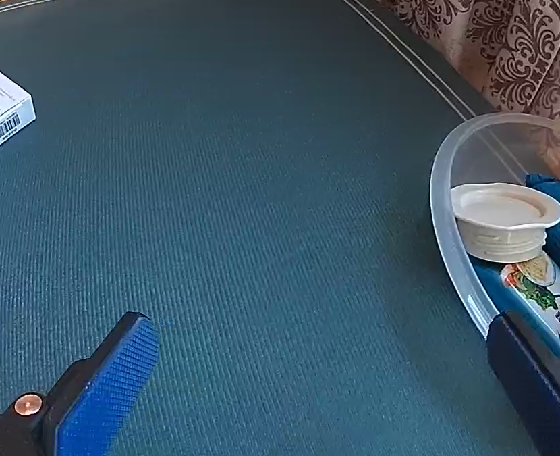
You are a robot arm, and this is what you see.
### Give me the range from the camera to pixel [342, 82]. (Unit: cm) Tell me briefly.
Roughly 30.5 cm.

### Pixel [107, 100] is further than pixel [388, 223] by how much? (Unit: cm) Tell me briefly.
Something like 4.0 cm.

### How far is pixel [97, 73] from where the picture was taken? (Unit: cm) Tell me briefly.
Depth: 28.3 cm.

### Compare the depth of pixel [316, 427] and pixel [208, 206]. Which is farther? Tell me briefly.
The farther one is pixel [208, 206].

